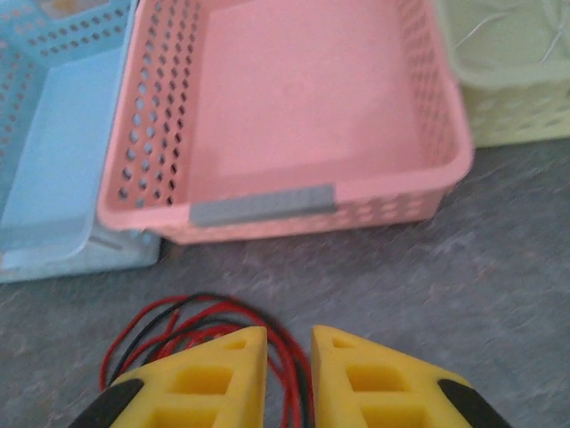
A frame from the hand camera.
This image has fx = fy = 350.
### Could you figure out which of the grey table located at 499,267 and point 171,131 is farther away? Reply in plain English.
Depth comparison of the grey table located at 499,267 and point 171,131: the farther is point 171,131.

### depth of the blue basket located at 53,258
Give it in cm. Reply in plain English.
The range from the camera to the blue basket located at 53,258 is 20.5 cm.

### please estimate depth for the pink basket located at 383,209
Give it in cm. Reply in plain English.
From the viewpoint of this photo, the pink basket located at 383,209 is 20.8 cm away.

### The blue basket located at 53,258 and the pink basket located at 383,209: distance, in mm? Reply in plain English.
The 3D distance between the blue basket located at 53,258 and the pink basket located at 383,209 comes to 198 mm.

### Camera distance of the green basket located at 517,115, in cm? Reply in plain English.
The camera sees the green basket located at 517,115 at a depth of 20.1 cm.

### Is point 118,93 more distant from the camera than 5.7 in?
yes

